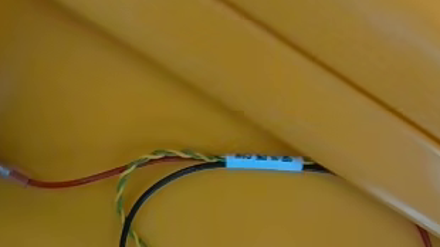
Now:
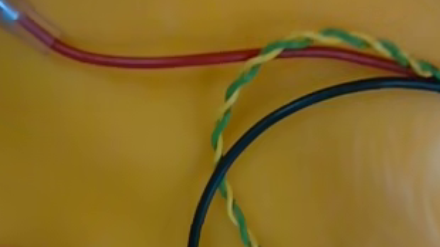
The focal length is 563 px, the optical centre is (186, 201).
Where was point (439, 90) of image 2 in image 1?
[224, 166]
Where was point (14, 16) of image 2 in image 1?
[7, 172]
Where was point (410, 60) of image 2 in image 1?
[201, 155]
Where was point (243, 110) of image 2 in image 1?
[129, 194]
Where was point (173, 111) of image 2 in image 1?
[96, 201]
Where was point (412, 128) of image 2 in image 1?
[219, 186]
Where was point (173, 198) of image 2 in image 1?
[108, 243]
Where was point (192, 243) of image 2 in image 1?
out of view
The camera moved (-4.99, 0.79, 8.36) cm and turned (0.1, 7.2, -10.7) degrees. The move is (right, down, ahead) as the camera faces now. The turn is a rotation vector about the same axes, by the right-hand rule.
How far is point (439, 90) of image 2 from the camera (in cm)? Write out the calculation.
In image 1: (224, 166)
Lens distortion: small
Without the rotation = (224, 166) rotated by (-0.1, -7.2, 10.7) degrees = (159, 168)
Disparity in x = 159 - 439 = -280 px
Pixels from centre = 159 - 186 = -27 px
Depth = (focal length * move right - pixels from centre * move ahead) / disparity = (563 * (-4.99) - (-27) * 8.36) / (-280) = (-2809.37 - (-225.72)) / (-280) = -2583.65 / (-280) = 9.2 cm
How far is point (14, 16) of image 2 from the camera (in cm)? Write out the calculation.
In image 1: (7, 172)
Lens distortion: small
Without the rotation = (7, 172) rotated by (-0.1, -7.2, 10.7) degrees = (-65, 130)
Disparity in y = 130 - 16 = 114 px
Pixels from centre = 130 - 201 = -71 px
Depth = (focal length * move down - pixels from centre * move ahead) / disparity = (563 * 0.79 - (-71) * 8.36) / 114 = (444.77 - (-593.56)) / 114 = 1038.33 / 114 = 9.1 cm
